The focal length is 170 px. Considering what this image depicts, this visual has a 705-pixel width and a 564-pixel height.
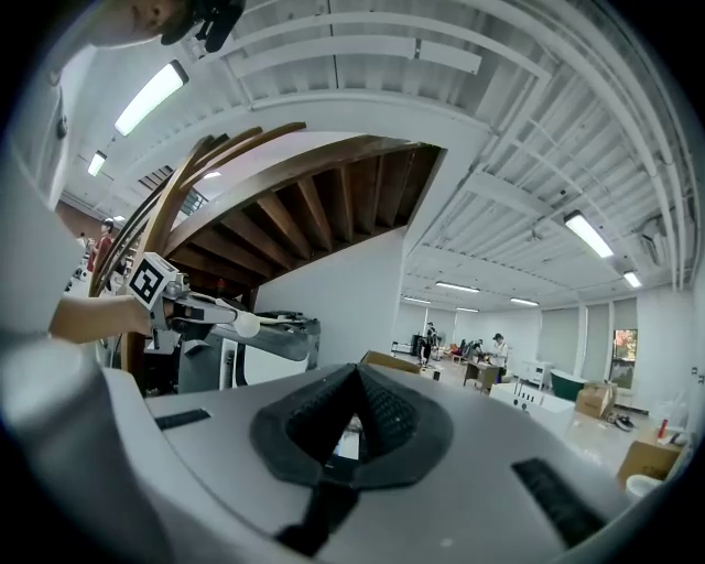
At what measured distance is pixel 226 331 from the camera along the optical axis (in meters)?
0.641

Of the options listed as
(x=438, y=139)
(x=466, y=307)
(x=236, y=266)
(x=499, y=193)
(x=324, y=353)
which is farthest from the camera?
(x=466, y=307)

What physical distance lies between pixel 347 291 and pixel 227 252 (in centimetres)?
132.2

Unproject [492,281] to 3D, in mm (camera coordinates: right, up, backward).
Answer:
(3329, 29, -3410)

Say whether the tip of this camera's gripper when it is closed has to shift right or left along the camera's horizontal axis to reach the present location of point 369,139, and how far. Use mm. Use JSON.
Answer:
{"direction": "right", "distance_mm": 90}

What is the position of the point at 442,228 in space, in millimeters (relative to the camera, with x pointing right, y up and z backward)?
(1218, 770, -2160)

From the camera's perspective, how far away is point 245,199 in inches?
31.95

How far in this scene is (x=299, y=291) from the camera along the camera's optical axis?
6.560ft

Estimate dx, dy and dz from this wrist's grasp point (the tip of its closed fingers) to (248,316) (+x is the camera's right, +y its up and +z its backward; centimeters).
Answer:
(-19.5, -1.1, -16.9)

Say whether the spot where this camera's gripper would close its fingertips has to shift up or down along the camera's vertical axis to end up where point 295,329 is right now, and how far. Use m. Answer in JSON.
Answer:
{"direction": "down", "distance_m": 0.219}

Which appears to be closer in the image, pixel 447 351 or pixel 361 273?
pixel 361 273

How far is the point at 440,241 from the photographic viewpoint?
2514mm

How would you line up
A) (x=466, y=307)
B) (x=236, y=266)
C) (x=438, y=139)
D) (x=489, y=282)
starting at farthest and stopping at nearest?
(x=466, y=307), (x=489, y=282), (x=236, y=266), (x=438, y=139)

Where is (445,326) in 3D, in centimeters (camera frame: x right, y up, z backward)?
(314.7, -156.1, -539.8)

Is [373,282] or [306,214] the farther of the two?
[373,282]

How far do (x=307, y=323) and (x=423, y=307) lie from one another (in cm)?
477.3

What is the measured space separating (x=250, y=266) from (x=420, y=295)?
14.996 feet

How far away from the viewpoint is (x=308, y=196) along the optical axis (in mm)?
1074

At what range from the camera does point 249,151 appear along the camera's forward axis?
0.888 meters

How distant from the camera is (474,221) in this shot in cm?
180.9

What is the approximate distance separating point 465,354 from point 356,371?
6215mm

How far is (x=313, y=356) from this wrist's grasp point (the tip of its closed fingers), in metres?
1.647

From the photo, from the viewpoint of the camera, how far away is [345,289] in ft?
6.573

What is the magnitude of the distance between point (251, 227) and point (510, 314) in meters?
6.255

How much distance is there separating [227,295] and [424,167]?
266.8cm

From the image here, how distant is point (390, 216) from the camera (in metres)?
1.834

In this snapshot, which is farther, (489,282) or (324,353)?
(489,282)
